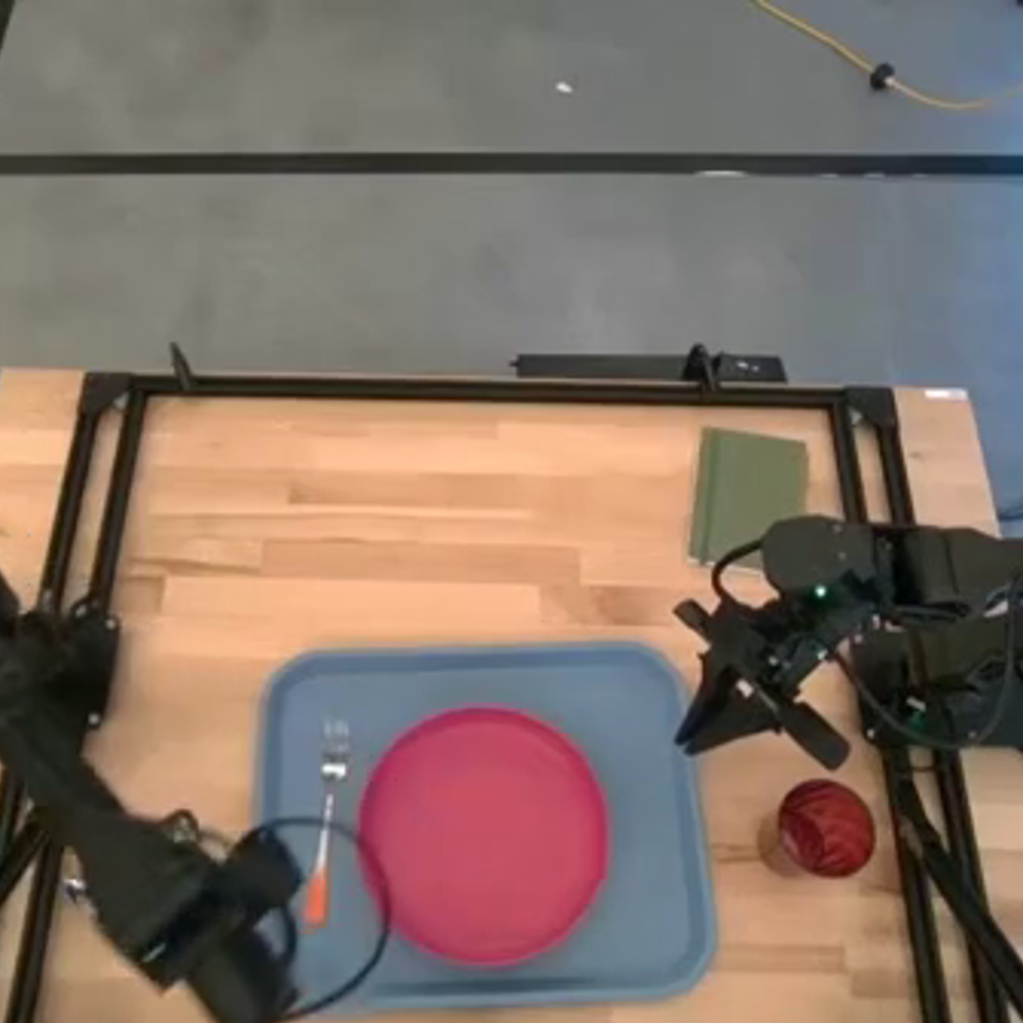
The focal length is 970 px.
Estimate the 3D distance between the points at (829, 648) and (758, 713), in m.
0.082
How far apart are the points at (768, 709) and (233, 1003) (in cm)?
45.4
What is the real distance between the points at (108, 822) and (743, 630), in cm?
47.5
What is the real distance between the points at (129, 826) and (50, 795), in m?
0.054
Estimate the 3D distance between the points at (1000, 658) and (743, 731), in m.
0.271
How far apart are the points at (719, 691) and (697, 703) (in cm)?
2.1
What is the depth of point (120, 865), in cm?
62.5
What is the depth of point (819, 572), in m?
0.717
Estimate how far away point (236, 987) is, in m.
0.655
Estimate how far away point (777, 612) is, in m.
0.802
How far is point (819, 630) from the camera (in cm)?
78.3
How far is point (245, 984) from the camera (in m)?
0.656
